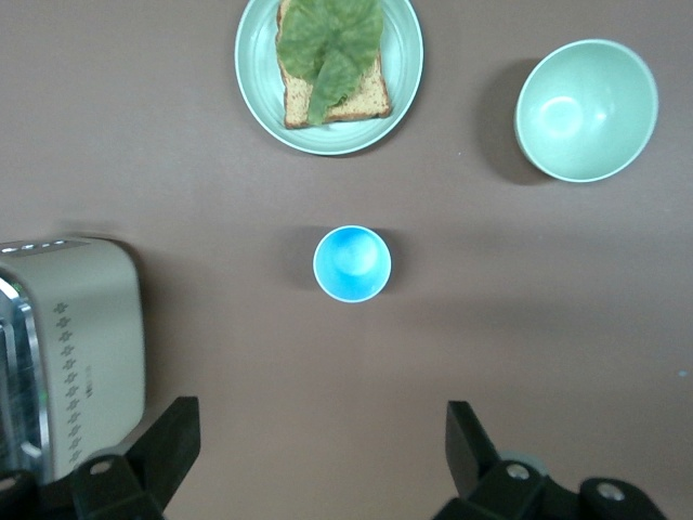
Input: A crop window starts centred on the image; to move it farther from the pale green bowl seen at (586,113), should it slide right or left?
Output: left
Input: Would the pale green bowl seen at (586,113) survive a crop that discards the right half of the image?
Output: no
